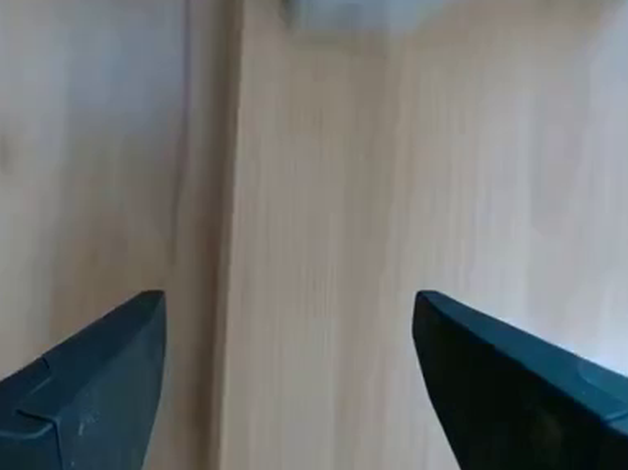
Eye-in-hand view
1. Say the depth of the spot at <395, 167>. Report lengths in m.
About 0.200 metres from the camera.
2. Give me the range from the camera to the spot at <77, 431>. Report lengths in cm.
Its depth is about 6.1 centimetres.
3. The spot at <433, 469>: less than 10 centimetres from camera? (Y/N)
N.
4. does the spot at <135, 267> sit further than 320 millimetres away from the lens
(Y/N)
N.
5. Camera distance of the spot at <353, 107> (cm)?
19.2 centimetres from the camera.
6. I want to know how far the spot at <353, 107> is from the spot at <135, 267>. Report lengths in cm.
Looks like 10.2 centimetres.
